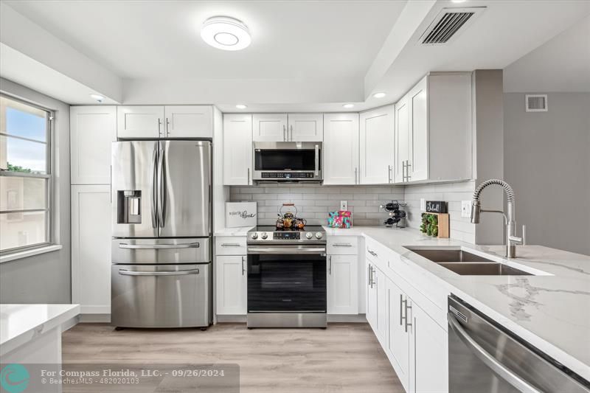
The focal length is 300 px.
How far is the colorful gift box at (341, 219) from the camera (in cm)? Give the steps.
Opposite edges: (327, 219), (352, 219)
Actual size ≈ 28.3 cm
Size in the image = 352 - 327 = 25 px
Distance = focal length * actual size / size in the image = 300 * 28.3 / 25 = 339.6 cm
